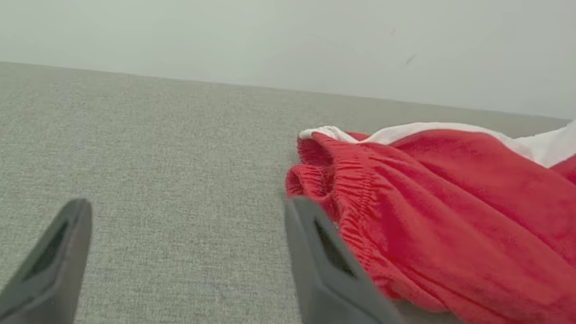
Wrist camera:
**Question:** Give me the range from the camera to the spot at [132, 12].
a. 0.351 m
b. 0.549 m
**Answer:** b.

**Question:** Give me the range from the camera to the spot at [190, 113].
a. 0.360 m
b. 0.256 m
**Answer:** a.

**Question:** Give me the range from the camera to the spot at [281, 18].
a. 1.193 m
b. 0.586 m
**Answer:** b.

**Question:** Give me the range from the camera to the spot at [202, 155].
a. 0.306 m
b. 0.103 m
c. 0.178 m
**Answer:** a.

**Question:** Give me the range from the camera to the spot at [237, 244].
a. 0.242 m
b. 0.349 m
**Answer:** a.

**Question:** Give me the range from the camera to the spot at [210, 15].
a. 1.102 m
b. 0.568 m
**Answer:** b.

